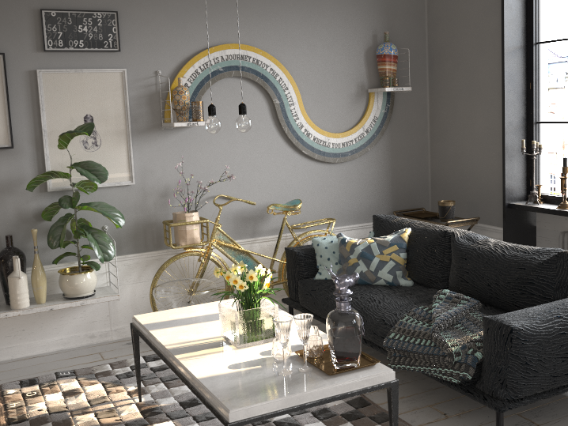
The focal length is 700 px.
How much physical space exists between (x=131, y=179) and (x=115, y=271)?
2.18 ft

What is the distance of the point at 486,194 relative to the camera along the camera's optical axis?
5.46m

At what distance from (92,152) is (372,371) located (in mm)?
2824

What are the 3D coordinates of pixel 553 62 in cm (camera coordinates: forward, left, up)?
(4353, -1712, 961)

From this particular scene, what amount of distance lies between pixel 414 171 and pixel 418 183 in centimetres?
11

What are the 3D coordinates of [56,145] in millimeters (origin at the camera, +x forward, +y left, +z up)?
(4732, 1510, 454)

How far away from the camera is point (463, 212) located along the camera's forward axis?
574cm

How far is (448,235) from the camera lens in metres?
4.31

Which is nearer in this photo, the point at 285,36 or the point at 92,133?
the point at 92,133

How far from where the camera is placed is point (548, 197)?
5.14 metres

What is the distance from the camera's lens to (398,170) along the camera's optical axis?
5.96 metres

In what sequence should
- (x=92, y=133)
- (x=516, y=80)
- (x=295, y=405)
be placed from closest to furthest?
(x=295, y=405), (x=92, y=133), (x=516, y=80)

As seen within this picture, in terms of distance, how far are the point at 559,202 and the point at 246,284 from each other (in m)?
2.86

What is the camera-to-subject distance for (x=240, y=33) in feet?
17.1

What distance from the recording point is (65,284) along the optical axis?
182 inches

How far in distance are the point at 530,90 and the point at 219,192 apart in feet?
8.11

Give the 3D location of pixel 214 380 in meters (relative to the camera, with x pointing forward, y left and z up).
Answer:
(2.81, 0.27, -0.66)

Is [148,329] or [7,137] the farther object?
[7,137]

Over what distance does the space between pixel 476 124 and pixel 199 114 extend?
2.20m

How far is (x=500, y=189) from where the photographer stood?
5.32 m

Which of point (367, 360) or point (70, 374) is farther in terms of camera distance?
point (70, 374)

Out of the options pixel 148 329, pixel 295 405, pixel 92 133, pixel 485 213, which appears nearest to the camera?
pixel 295 405

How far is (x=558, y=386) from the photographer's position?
322cm
